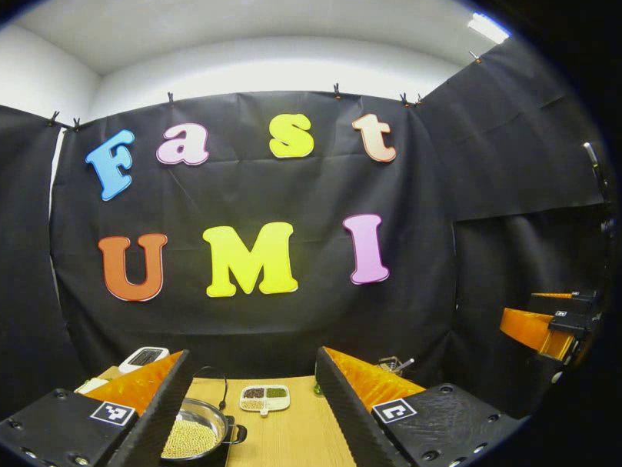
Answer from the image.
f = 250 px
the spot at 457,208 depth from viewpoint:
98.2 centimetres
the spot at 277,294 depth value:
87.1 centimetres
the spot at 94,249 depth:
72.1 centimetres
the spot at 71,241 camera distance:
68.3 centimetres
